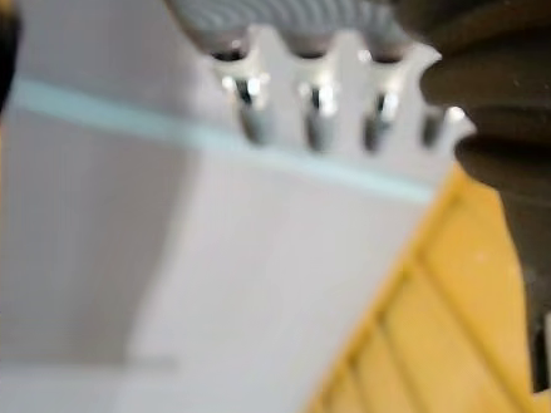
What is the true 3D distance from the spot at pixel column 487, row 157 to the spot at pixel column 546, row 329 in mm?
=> 33 mm.
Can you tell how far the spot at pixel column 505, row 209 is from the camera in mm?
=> 61 mm.
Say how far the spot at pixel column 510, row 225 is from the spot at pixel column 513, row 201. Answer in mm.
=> 6 mm.
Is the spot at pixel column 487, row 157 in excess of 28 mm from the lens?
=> Yes.
